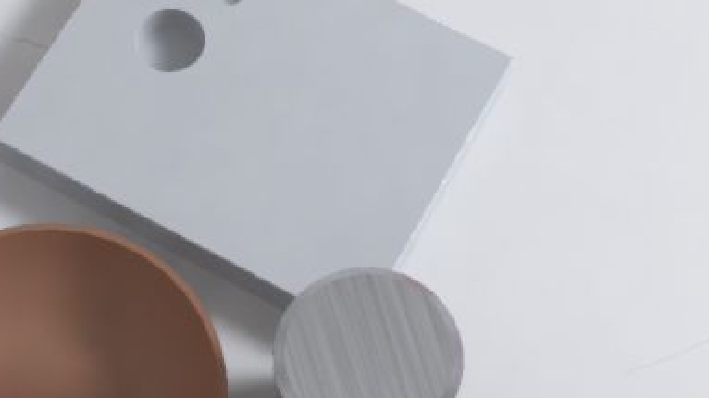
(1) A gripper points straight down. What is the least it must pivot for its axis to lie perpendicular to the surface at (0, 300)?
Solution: 42 degrees
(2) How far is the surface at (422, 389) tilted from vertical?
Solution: 90 degrees
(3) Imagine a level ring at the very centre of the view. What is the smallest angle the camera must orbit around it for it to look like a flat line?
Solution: 67 degrees
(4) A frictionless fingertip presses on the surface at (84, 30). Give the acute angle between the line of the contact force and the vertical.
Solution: 0 degrees
